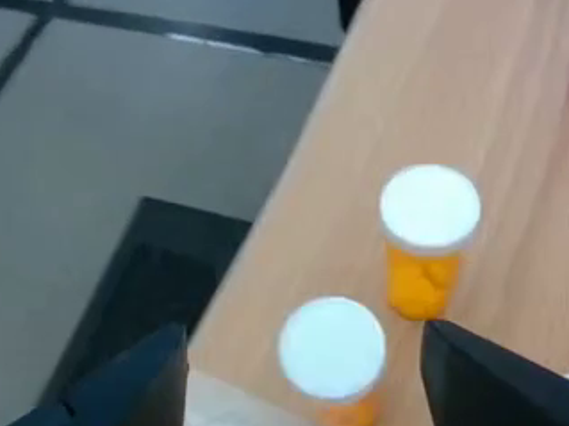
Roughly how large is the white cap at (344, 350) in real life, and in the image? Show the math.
Physical size ≈ 2.6 cm
Edges: (279, 350), (384, 350)
Apparent size = 384 - 279 = 105 px
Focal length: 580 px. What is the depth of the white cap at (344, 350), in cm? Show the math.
Depth = focal length × physical size / apparent size = 580 × 2.6 / 105 = 14.4 cm
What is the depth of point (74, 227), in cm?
151.7
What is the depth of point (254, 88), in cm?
162.9
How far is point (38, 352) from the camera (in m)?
1.362
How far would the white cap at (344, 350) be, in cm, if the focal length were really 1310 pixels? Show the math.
Depth = focal length × physical size / apparent size = 1310 × 2.6 / 105 = 32.4 cm
